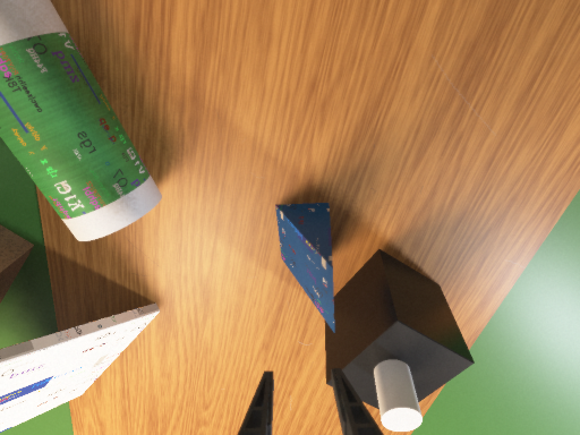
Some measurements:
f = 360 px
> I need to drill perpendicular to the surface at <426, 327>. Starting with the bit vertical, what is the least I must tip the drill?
90 deg.
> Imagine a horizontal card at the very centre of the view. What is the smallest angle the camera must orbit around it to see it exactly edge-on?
61 deg.
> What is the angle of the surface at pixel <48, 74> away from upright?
37 deg.
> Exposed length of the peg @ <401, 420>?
2.9 cm.
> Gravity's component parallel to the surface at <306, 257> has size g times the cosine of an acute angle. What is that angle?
27 deg.
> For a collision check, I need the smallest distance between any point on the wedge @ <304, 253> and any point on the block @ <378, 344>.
2.3 cm.
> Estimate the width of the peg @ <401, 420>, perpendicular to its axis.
2.1 cm.
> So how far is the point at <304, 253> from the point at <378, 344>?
6.6 cm.
